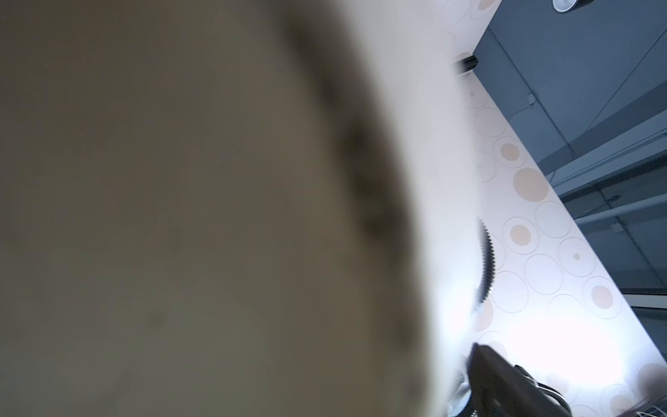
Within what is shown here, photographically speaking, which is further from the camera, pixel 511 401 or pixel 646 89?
pixel 646 89

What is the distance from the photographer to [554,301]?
2.284ft

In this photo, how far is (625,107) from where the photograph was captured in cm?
206.2

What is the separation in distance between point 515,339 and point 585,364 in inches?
7.26

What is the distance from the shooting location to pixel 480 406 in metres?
0.085

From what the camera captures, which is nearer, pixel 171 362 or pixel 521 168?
pixel 171 362

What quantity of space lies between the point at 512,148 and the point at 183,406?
1.001 meters

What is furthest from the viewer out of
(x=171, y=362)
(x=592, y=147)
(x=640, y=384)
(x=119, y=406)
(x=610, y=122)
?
(x=592, y=147)

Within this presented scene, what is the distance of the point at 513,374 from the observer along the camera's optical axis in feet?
0.240

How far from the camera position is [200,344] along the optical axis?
11.7 cm

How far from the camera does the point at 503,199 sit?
77.4cm

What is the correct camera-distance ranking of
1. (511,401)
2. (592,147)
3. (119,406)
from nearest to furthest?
(511,401) → (119,406) → (592,147)

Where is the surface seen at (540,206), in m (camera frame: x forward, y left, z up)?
(0.769, -0.621, 0.005)

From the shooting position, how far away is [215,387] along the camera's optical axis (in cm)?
15.6

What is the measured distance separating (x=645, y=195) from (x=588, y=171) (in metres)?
0.461

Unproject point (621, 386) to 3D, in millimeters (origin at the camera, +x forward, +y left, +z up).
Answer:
(640, -733, -423)

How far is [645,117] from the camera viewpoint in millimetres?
1986

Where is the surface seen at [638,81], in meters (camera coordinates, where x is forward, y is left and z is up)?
(1.921, -2.294, 0.893)

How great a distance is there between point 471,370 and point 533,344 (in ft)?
2.623

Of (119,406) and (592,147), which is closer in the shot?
(119,406)

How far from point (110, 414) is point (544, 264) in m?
0.919

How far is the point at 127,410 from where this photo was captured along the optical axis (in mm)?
172

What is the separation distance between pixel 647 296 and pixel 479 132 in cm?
192.0
